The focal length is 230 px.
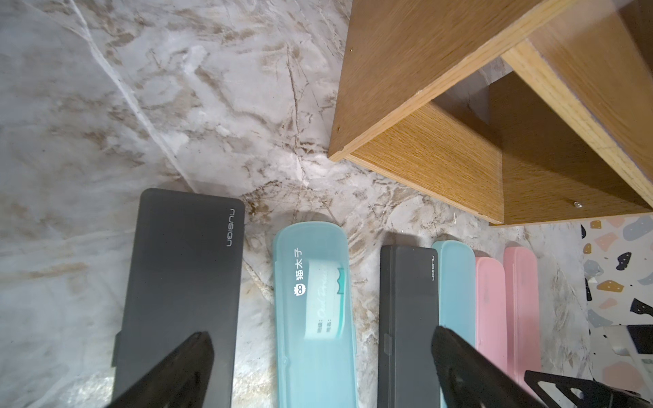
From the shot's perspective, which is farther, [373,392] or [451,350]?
[373,392]

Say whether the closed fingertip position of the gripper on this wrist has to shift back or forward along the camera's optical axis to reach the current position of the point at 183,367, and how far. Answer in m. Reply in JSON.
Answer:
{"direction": "back", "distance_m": 0.019}

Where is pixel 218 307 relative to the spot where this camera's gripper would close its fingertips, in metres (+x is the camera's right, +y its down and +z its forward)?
(-0.075, 0.014, 0.069)

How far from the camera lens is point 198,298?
0.159 m

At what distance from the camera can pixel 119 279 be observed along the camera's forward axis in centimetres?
16.1

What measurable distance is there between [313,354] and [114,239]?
0.176 m

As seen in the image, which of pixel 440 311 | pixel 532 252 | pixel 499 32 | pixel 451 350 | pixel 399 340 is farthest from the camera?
pixel 532 252

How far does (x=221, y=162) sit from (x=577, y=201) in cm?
42.3

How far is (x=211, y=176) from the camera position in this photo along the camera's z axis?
0.645 ft

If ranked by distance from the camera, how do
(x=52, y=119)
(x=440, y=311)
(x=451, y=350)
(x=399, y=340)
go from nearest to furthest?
1. (x=451, y=350)
2. (x=52, y=119)
3. (x=399, y=340)
4. (x=440, y=311)

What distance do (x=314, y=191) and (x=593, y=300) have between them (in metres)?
0.796

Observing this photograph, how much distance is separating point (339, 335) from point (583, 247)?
771 millimetres

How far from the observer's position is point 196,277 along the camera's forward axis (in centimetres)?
16.0

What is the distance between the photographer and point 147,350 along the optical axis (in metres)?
0.143

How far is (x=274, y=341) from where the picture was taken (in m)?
0.204

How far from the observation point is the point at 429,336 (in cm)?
25.2

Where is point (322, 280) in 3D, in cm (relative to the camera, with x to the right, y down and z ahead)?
(0.0, 5.9, 21.1)

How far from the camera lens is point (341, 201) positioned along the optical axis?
0.254 metres

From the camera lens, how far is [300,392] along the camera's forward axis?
0.629 feet

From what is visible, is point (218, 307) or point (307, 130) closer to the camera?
point (218, 307)

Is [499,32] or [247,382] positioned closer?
[499,32]

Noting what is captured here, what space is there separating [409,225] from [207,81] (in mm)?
266

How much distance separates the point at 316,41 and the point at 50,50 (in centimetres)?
22.4

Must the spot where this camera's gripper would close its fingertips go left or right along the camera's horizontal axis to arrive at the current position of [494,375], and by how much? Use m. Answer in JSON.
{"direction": "right", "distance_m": 0.050}

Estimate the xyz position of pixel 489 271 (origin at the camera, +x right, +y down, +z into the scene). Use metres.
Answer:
(0.243, 0.080, 0.332)

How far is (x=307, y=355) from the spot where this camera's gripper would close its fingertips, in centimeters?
12.2

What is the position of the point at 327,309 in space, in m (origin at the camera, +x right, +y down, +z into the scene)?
(0.005, 0.084, 0.210)
